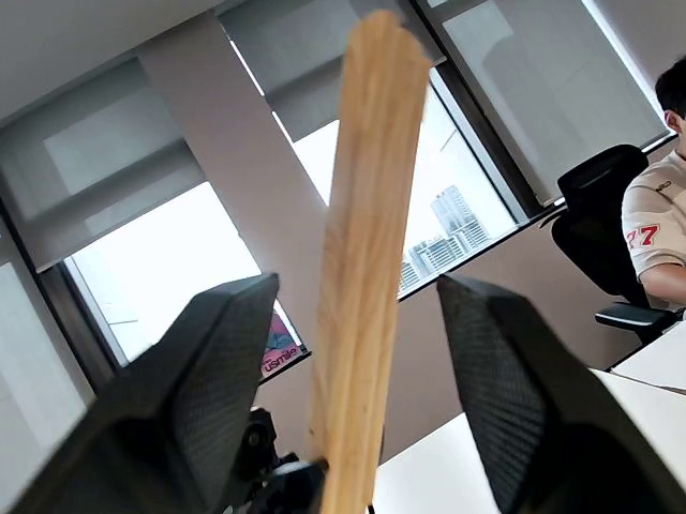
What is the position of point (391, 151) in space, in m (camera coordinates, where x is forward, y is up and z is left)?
(0.114, 0.042, -0.015)

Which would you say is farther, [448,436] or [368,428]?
[448,436]

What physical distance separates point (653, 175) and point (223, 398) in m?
1.269

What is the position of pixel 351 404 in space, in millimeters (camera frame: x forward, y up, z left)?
(129, -53, -1)

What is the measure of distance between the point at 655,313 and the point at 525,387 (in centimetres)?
116.7

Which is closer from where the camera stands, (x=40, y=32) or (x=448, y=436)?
(x=448, y=436)

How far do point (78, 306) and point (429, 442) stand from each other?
1.893 m

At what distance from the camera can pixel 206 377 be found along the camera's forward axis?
0.198 feet

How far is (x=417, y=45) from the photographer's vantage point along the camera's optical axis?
0.374 feet

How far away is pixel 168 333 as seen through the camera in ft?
0.204

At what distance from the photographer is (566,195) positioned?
1240mm

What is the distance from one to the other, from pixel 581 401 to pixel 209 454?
0.068 metres

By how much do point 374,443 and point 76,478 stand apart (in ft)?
0.388

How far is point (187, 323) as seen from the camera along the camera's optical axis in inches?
2.53

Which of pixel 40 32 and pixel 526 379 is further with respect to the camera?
pixel 40 32

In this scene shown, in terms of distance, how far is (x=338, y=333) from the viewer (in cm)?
12.3

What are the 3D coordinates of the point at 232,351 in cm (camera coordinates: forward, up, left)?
(7.0, -1.7, 2.5)

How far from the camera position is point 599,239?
47.59 inches

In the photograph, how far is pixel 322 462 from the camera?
0.433 ft

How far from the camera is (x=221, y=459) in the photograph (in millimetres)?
69

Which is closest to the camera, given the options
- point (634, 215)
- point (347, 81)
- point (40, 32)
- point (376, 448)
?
point (347, 81)

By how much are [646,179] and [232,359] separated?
1252 millimetres

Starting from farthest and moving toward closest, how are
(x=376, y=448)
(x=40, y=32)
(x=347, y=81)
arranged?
(x=40, y=32) > (x=376, y=448) > (x=347, y=81)
